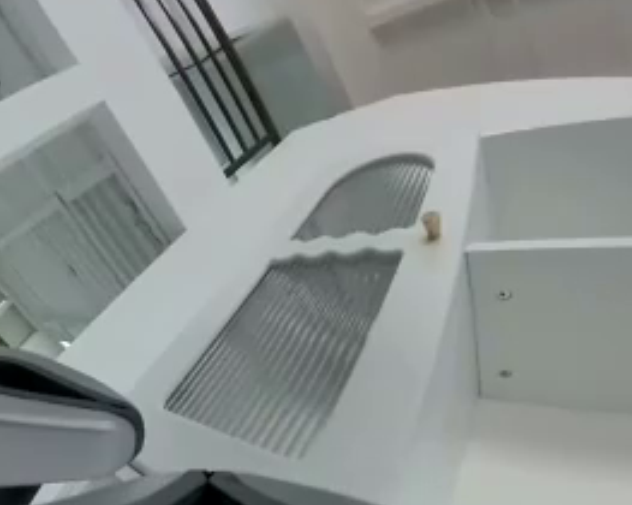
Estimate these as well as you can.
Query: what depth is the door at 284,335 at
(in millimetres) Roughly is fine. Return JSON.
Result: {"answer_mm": 364}
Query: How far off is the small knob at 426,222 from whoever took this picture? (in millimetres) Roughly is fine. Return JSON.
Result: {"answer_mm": 388}
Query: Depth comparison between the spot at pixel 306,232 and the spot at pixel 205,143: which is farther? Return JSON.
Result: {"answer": "spot at pixel 205,143"}
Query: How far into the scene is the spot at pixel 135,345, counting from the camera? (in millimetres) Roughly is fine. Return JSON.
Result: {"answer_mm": 985}
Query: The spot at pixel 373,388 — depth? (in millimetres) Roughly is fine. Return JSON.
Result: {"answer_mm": 264}
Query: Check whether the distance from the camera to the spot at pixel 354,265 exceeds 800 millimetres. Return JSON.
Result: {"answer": false}
